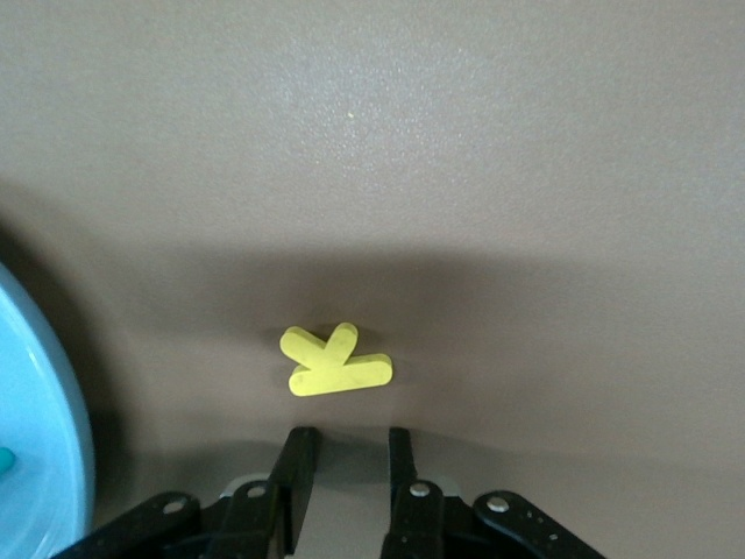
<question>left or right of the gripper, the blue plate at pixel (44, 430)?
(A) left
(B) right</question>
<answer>(A) left</answer>
